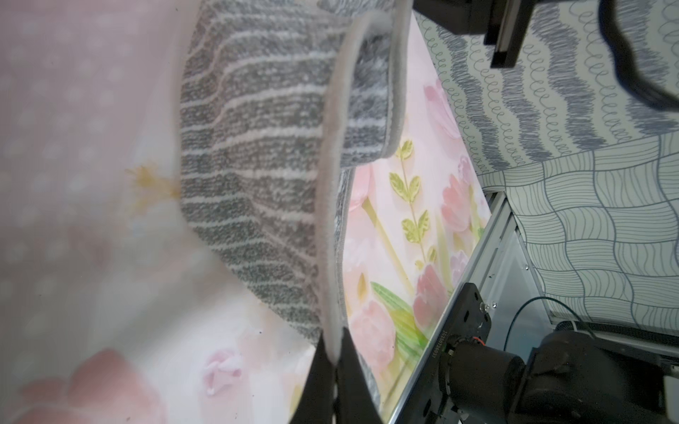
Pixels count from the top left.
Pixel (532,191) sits 40.1 cm from the camera.
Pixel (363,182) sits 22.7 cm from the camera.
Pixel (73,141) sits 11.6 cm from the camera.
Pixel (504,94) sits 36.3 cm from the camera.
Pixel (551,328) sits 46.2 cm from the camera.
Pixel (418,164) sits 28.6 cm from the camera.
